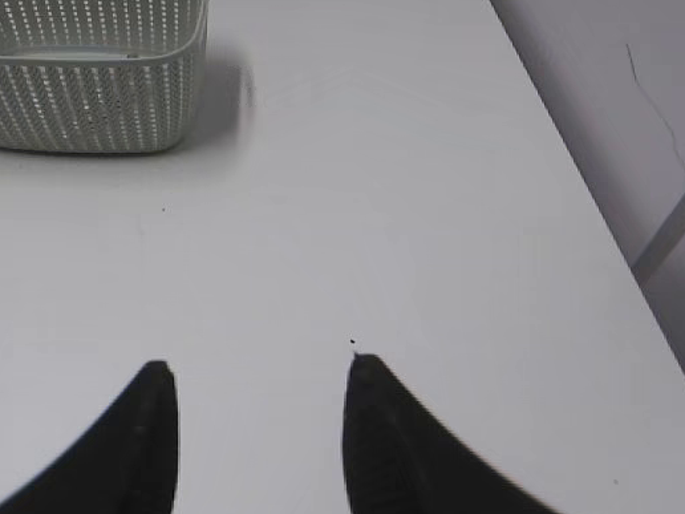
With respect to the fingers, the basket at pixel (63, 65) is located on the left.
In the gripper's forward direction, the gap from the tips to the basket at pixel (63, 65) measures 33.0 cm.
